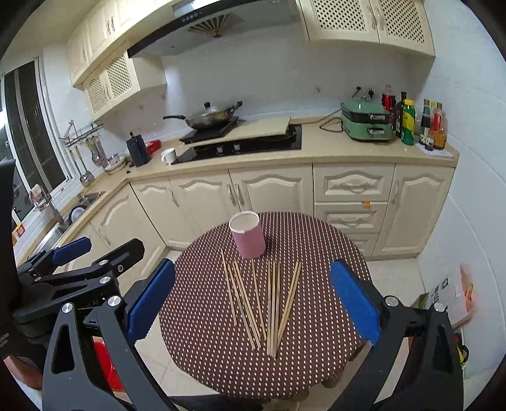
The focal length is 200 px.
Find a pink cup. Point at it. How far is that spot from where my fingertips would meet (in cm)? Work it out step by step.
Where the fingertips would meet: pixel (254, 259), depth ~ 12.9 cm
Pink cup: pixel (252, 234), depth ~ 48.2 cm
Forward = object depth - fingertip depth = 48.2 - 12.9 = 35.3 cm
Right of the fingertips ~ -0.2 cm
Down from the fingertips ~ 3.4 cm
Distance = sqrt(forward**2 + right**2 + down**2) = sqrt(35.3**2 + (-0.2)**2 + 3.4**2) = 35.5 cm
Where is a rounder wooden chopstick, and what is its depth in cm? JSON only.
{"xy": [231, 297], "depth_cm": 43.7}
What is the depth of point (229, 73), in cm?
110.9
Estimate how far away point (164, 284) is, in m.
0.099
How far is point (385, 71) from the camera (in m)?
0.804
